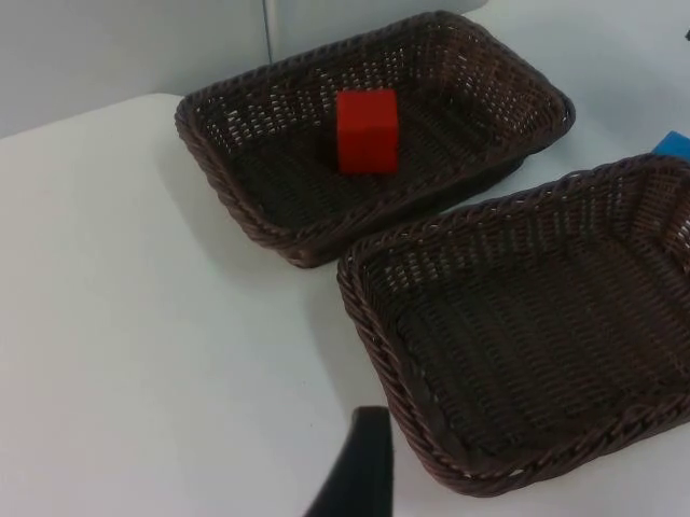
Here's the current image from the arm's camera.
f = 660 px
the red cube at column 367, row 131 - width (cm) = 5
